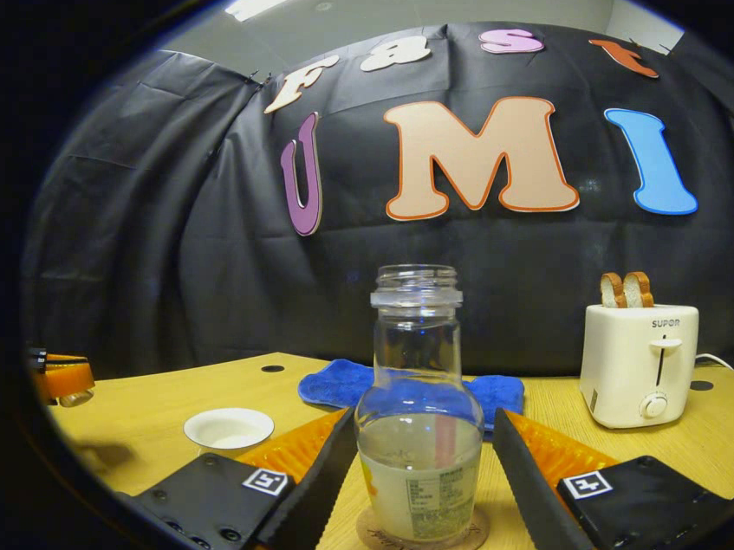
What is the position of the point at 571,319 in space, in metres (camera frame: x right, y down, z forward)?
(0.346, 0.083, 0.369)

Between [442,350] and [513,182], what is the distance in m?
0.44

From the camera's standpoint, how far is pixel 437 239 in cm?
48.4

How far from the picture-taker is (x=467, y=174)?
44.3cm

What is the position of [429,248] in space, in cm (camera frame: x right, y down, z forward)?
(11.3, -5.7, 49.3)

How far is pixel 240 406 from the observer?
36.2cm

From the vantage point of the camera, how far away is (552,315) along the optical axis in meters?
0.39

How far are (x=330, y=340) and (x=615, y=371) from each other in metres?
0.58

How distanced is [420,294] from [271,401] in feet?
1.32

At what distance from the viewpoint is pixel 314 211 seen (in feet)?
1.86

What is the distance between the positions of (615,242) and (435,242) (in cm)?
33.5

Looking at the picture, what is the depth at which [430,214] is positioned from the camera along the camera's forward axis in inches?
18.94

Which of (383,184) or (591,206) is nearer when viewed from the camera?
(591,206)

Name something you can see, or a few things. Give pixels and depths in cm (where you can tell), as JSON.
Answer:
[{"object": "clear glass water bottle", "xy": [418, 410]}, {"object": "folded blue terry towel", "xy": [332, 385], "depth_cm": 39.0}]

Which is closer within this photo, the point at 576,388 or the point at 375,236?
the point at 576,388

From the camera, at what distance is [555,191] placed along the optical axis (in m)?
0.38

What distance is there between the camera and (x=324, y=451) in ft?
0.31

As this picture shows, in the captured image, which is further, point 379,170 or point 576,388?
point 379,170
